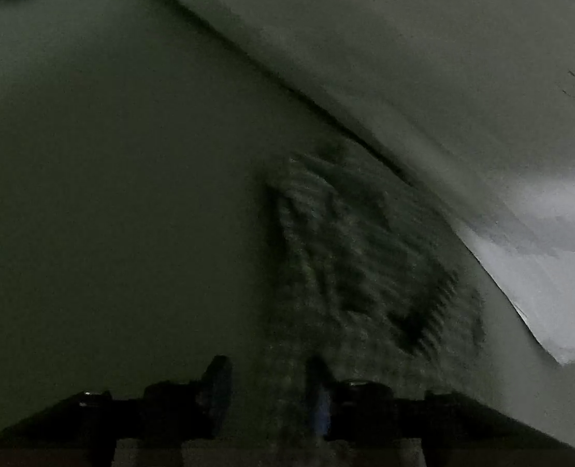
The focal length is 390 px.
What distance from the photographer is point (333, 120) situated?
1.563ft

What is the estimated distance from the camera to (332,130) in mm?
467

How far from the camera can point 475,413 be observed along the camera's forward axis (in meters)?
0.079

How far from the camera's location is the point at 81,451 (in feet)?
0.189

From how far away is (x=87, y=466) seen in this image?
0.176 ft
